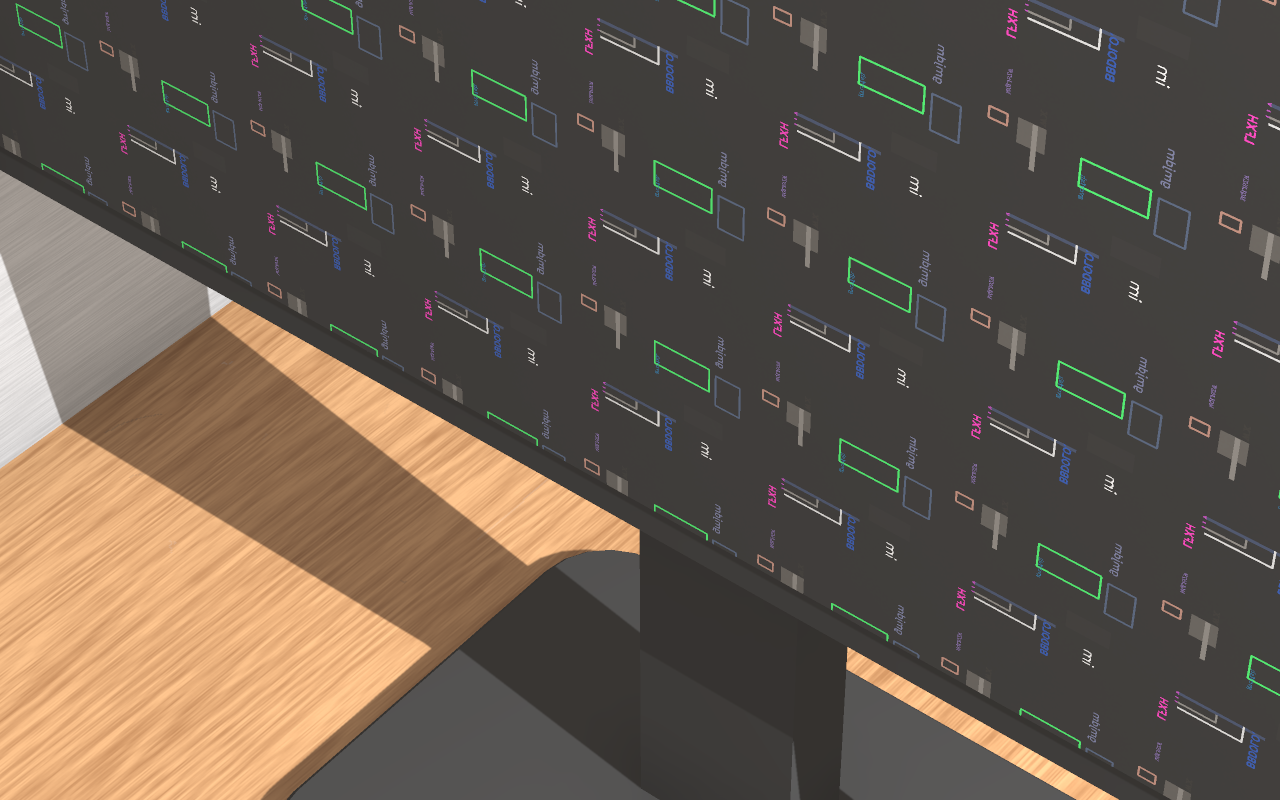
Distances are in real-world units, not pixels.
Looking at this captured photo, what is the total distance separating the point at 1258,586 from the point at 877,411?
0.107 meters

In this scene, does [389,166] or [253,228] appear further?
[253,228]

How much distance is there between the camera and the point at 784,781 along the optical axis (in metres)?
0.950

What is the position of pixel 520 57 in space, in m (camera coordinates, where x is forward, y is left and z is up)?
(0.830, 0.030, 0.085)

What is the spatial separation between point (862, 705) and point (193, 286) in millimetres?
294

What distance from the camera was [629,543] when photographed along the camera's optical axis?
1.093 meters

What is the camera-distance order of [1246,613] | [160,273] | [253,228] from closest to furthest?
[1246,613]
[253,228]
[160,273]

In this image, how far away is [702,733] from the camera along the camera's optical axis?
37.94 inches

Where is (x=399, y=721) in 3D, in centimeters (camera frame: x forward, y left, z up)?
(102.2, 7.4, -9.9)

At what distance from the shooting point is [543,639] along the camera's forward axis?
1047 millimetres

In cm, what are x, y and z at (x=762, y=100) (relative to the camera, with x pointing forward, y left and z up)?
(78.0, -2.9, 7.0)

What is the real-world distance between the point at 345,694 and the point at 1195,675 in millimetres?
338

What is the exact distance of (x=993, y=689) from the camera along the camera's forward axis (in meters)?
0.846

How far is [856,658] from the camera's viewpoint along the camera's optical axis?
1054 mm

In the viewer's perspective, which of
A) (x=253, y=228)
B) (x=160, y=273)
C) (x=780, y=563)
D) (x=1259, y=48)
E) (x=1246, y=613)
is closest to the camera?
(x=1259, y=48)

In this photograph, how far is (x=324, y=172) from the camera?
913 mm

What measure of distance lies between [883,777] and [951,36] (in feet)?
1.108

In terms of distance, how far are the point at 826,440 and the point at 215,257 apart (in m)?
0.226

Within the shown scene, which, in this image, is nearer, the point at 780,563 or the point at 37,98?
the point at 780,563

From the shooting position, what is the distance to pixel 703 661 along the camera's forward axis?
0.943 metres

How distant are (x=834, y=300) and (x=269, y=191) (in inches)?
8.04

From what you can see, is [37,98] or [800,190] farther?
[37,98]

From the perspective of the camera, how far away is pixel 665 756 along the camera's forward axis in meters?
0.983
